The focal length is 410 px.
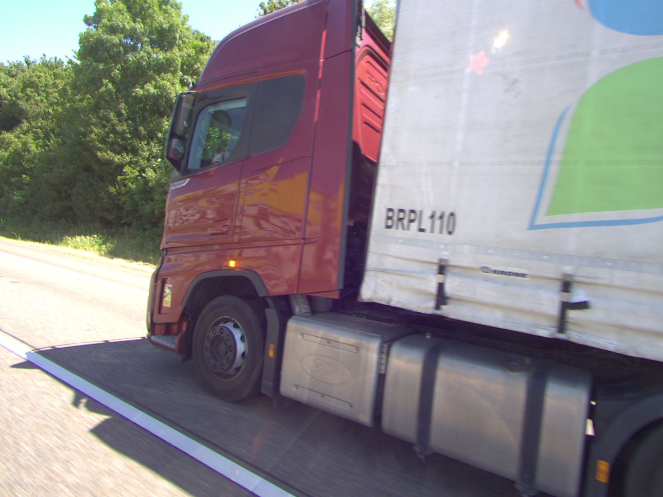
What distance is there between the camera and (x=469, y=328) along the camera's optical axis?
285 centimetres

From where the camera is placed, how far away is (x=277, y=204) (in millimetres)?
3645

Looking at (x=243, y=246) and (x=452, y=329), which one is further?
(x=243, y=246)

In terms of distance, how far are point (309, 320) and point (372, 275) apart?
2.40ft

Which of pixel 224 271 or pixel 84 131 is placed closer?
pixel 224 271

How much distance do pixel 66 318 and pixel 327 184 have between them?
5518mm

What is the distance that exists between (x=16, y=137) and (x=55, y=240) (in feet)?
59.1

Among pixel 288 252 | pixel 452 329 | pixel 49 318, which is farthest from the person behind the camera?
pixel 49 318

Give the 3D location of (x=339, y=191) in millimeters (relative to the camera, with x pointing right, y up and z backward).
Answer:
(70, 428, -3240)

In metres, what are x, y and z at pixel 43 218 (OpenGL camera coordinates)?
(-20.73, 2.07, -31.11)

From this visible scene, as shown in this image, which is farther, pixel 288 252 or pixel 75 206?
pixel 75 206

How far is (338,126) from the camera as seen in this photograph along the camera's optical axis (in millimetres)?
3320

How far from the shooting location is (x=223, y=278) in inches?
159

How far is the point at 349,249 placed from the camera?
10.3 ft

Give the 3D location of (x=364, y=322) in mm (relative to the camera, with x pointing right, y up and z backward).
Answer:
(262, -551, -3138)

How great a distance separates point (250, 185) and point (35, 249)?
21055 millimetres

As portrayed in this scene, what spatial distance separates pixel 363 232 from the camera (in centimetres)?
311

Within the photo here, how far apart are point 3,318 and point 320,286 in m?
5.50

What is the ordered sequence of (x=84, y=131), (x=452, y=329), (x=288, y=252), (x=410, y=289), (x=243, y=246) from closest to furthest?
1. (x=410, y=289)
2. (x=452, y=329)
3. (x=288, y=252)
4. (x=243, y=246)
5. (x=84, y=131)

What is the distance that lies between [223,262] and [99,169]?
25539mm

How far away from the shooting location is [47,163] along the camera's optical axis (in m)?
31.8

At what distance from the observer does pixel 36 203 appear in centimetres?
3175

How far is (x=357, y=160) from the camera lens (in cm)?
317
